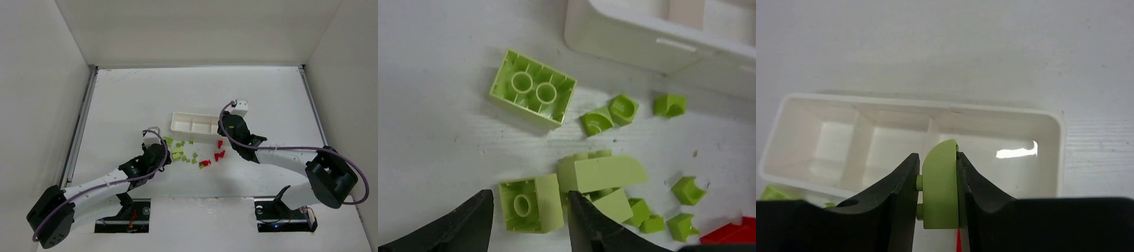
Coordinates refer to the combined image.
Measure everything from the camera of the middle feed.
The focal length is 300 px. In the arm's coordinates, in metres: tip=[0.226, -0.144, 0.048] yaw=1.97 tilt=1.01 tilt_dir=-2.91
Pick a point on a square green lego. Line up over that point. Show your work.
Square green lego: at (528, 202)
Where the gripper would land: (526, 196)
Error right in the picture ≈ 0.001 m
Error up in the picture ≈ -0.004 m
Picture right, in the arm's axes = (cos(yaw), sin(yaw)) = (cos(1.97), sin(1.97)) = (-0.389, 0.921)
Picture up, in the arm's axes = (-sin(yaw), cos(yaw)) = (-0.921, -0.389)
Move = error right · picture right + error up · picture up = 0.001 · (-0.389, 0.921) + (-0.004) · (-0.921, -0.389) = (0.003, 0.002) m
Target = tip + move = (0.226, -0.144) + (0.003, 0.002) = (0.229, -0.142) m
Distance to move = √(0.003² + 0.002²) = 0.004 m
Lined up already (within 0.02 m)? 0.004 < 0.02, so yes
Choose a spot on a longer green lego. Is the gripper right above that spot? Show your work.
Longer green lego: at (601, 175)
Where the gripper would land: (526, 196)
Error right in the picture ≈ 0.044 m
Error up in the picture ≈ 0.012 m
Picture right, in the arm's axes = (cos(yaw), sin(yaw)) = (cos(1.97), sin(1.97)) = (-0.389, 0.921)
Picture up, in the arm's axes = (-sin(yaw), cos(yaw)) = (-0.921, -0.389)
Move = error right · picture right + error up · picture up = 0.044 · (-0.389, 0.921) + 0.012 · (-0.921, -0.389) = (-0.028, 0.036) m
Target = tip + move = (0.226, -0.144) + (-0.028, 0.036) = (0.198, -0.108) m
Distance to move = √((-0.028)² + 0.036²) = 0.046 m
Lined up (within 0.02 m)? 0.046 ≥ 0.02, so no
